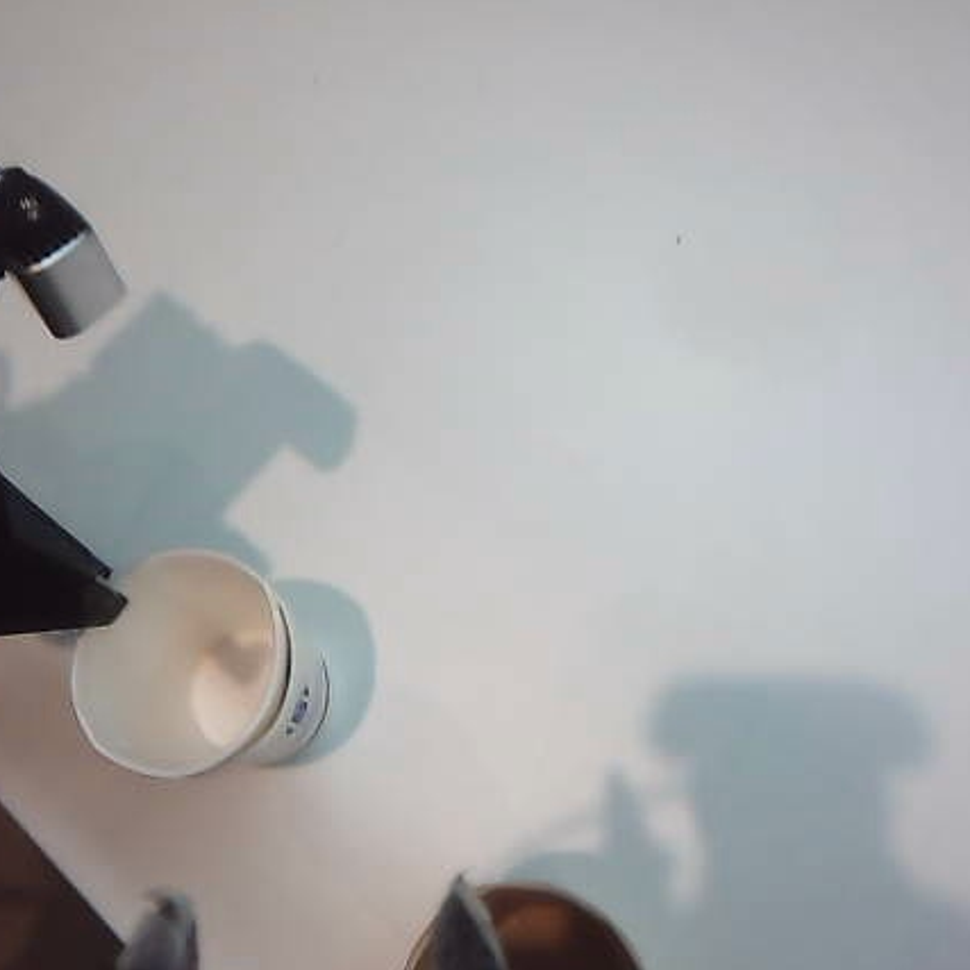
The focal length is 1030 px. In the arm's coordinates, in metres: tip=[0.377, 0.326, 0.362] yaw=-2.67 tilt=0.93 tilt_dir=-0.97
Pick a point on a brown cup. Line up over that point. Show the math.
Brown cup: pixel (569, 957)
Spot straight below the gripper: (546, 905)
Gap right in the picture ≈ 0.006 m
Gap up in the picture ≈ -0.017 m
Picture right, in the arm's axes = (cos(yaw), sin(yaw)) = (cos(-2.67), sin(-2.67)) = (-0.891, -0.454)
Picture up, in the arm's axes = (-sin(yaw), cos(yaw)) = (0.454, -0.891)
Move = gap right × picture right + gap up × picture up = 0.006 × (-0.891, -0.454) + (-0.017) × (0.454, -0.891) = (-0.013, 0.012) m
Target = tip + move = (0.377, 0.326) + (-0.013, 0.012) = (0.364, 0.338) m
Length of the move = √((-0.013)² + 0.012²) = 0.018 m
Already lined up (within 0.02 m)? 0.018 < 0.02, so yes
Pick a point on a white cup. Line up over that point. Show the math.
White cup: pixel (205, 678)
Spot straight below the gripper: (546, 905)
Gap right in the picture ≈ -0.137 m
Gap up in the picture ≈ 0.084 m
Picture right, in the arm's axes = (cos(yaw), sin(yaw)) = (cos(-2.67), sin(-2.67)) = (-0.891, -0.454)
Picture up, in the arm's axes = (-sin(yaw), cos(yaw)) = (0.454, -0.891)
Move = gap right × picture right + gap up × picture up = -0.137 × (-0.891, -0.454) + 0.084 × (0.454, -0.891) = (0.160, -0.013) m
Target = tip + move = (0.377, 0.326) + (0.160, -0.013) = (0.537, 0.313) m
Length of the move = √(0.160² + (-0.013)²) = 0.161 m
Already lined up (within 0.02 m)? 0.161 ≥ 0.02, so no
